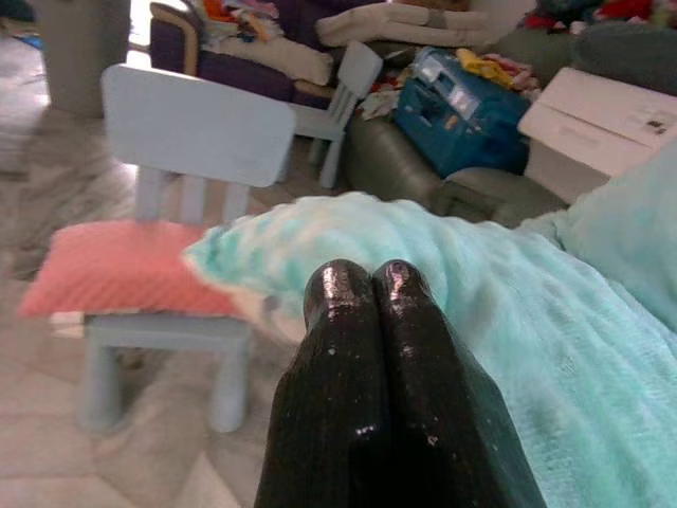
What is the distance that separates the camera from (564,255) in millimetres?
168

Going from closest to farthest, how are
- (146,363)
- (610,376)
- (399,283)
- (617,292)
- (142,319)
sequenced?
(399,283) < (610,376) < (617,292) < (142,319) < (146,363)

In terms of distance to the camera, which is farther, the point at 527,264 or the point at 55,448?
the point at 55,448

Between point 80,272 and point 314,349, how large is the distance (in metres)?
0.744

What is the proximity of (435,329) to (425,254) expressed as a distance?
58 millimetres

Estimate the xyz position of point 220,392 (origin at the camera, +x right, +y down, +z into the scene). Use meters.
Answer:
(-0.239, 0.274, 0.837)

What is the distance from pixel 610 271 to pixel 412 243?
0.333 feet

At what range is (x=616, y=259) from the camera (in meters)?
0.180

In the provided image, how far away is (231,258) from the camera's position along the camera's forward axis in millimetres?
151

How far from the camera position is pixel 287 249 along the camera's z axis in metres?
0.130

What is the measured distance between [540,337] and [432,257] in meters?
0.037

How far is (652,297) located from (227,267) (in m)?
0.158

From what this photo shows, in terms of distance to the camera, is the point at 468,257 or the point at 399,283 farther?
the point at 468,257

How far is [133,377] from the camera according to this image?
93.3 cm

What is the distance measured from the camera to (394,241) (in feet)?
0.405

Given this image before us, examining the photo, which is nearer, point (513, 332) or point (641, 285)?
point (513, 332)

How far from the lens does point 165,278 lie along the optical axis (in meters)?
0.725

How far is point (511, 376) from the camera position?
0.360 feet

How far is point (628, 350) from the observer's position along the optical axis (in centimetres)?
12.6

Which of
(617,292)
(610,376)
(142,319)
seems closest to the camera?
(610,376)

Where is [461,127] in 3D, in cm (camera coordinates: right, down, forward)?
(33.7, -35.3, 121.6)

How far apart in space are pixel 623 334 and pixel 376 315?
3.87 inches

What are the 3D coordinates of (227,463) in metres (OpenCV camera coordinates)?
(-0.230, 0.422, 0.855)
